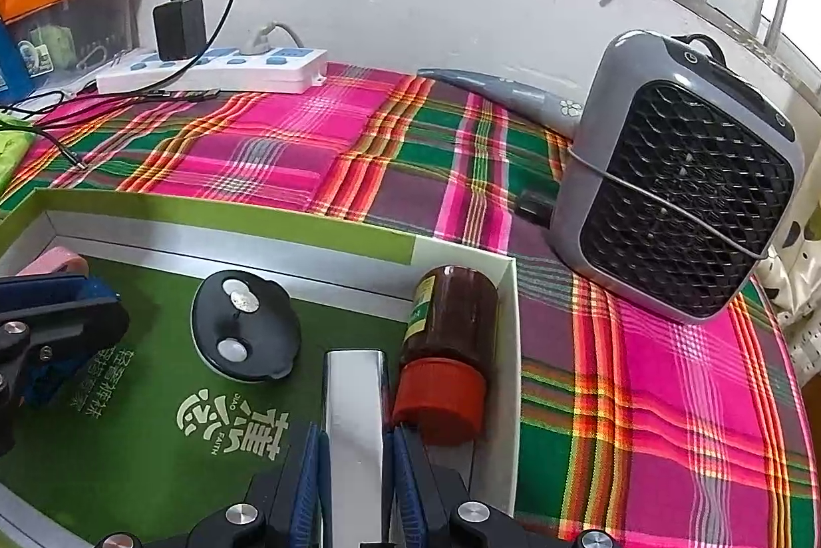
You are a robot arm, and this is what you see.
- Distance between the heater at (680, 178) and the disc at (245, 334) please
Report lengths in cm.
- 18.5 centimeters
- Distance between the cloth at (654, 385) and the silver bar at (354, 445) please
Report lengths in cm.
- 14.1 centimeters
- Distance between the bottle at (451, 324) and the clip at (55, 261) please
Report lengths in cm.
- 16.8 centimeters
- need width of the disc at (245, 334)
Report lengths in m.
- 0.040 meters
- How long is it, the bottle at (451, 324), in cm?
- 6.2 centimeters
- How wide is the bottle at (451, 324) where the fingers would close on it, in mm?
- 30 millimeters
